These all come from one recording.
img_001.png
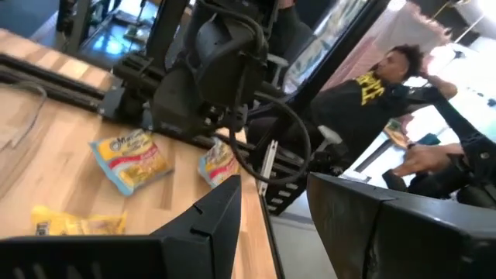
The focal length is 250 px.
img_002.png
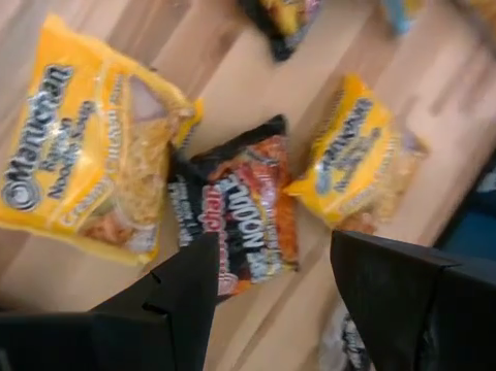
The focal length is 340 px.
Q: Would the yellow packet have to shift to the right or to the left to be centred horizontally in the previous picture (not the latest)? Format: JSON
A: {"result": "right"}
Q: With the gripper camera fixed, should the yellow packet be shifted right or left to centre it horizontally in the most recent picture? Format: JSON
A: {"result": "right"}
